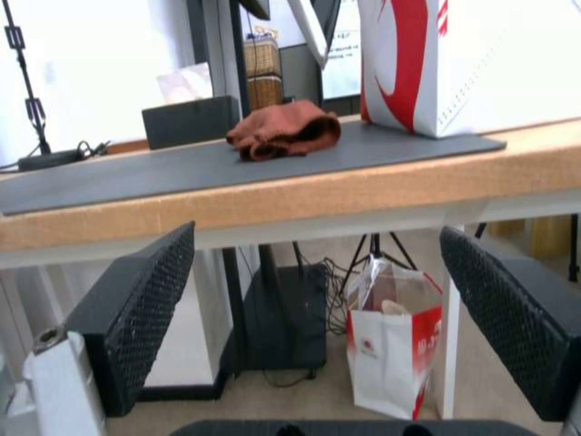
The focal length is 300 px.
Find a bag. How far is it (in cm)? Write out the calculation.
Position in the image: (394, 317)
Endpoints: (347, 333), (437, 344)
Size in the image = √((437 - 347)² + (344 - 333)²) = 91 px
Real size ≈ 27.8 cm
Depth = focal length × real size / size in the image = 300 × 27.8 / 91 = 91.6 cm
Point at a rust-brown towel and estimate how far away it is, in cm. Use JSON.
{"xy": [291, 129], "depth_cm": 31.1}
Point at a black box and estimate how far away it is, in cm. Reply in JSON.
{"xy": [200, 120], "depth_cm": 74.0}
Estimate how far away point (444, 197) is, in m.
0.208
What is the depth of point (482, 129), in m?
0.270
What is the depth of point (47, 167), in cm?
76.0
